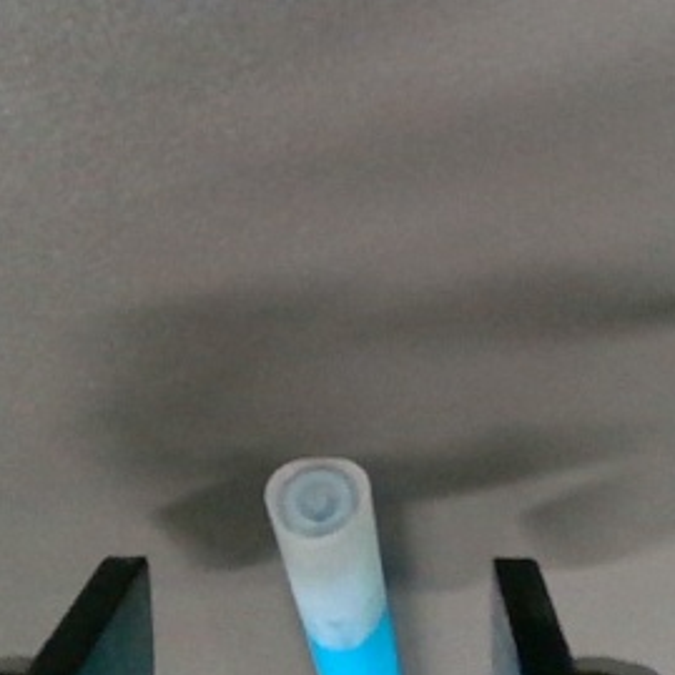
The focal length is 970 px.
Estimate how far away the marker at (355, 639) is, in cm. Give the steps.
Actual span: about 1.4 cm
Edges: (313, 652), (395, 628)
Apparent span = sqrt((395 - 313)^2 + (652 - 628)^2) = 85 px
Depth = focal length * actual span / apparent span = 970 * 1.4 / 85 = 16.0 cm
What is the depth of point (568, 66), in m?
0.098
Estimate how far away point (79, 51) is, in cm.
9.6
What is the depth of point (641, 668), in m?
0.139
